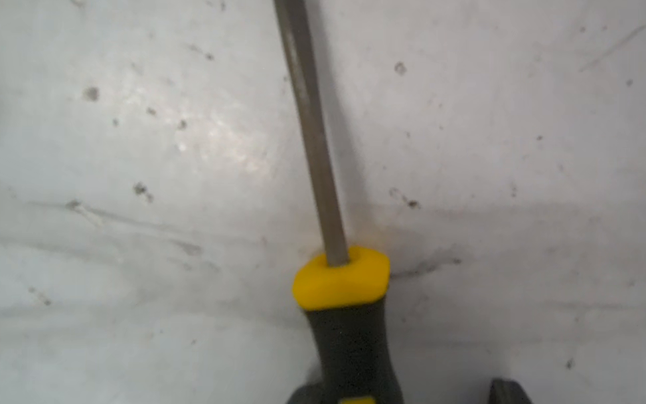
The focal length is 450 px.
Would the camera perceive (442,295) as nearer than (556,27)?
No

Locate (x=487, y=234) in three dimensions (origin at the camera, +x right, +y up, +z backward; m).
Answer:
(0.032, -0.006, -0.082)

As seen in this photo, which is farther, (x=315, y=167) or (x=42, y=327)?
(x=42, y=327)

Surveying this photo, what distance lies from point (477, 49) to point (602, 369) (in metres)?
0.069

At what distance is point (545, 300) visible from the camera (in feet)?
0.278

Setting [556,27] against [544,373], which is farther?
[544,373]

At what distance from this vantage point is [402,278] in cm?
8.8

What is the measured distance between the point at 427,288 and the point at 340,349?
2.0 cm

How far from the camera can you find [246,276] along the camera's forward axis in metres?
0.093

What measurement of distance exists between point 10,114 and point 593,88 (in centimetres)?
10.1

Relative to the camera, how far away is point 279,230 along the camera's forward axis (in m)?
0.088

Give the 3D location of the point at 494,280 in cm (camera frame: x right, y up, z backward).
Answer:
(3.4, -1.5, -8.5)

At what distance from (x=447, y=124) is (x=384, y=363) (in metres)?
0.042

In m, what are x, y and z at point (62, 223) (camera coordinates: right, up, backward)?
(-0.047, -0.003, -0.095)

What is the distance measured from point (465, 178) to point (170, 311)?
2.49 inches

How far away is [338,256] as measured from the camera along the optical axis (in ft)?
0.273

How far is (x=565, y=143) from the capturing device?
0.238ft

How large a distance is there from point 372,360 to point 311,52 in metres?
0.051

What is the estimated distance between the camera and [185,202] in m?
0.089

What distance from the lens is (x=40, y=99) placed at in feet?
0.281

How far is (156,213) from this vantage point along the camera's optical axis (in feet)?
0.299
